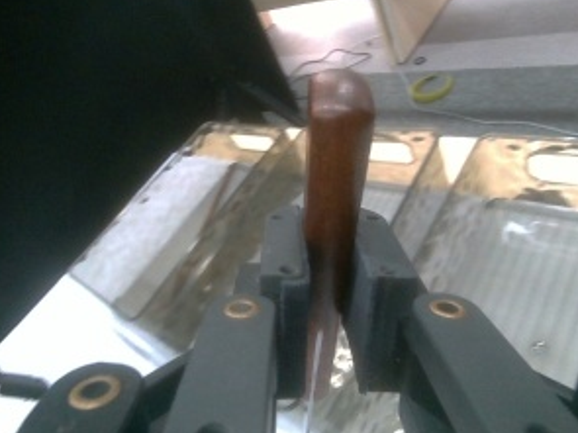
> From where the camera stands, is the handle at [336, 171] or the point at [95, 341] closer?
The handle at [336, 171]
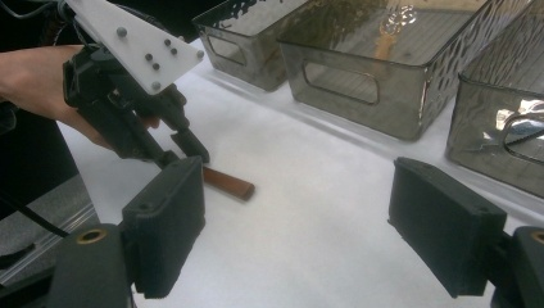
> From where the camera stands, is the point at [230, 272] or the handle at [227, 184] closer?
The point at [230, 272]
